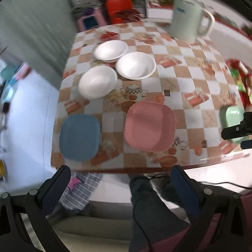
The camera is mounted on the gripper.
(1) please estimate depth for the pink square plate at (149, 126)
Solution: Around 34.7 centimeters.
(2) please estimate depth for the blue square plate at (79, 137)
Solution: Around 35.9 centimeters.
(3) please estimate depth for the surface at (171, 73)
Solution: Around 39.9 centimeters.
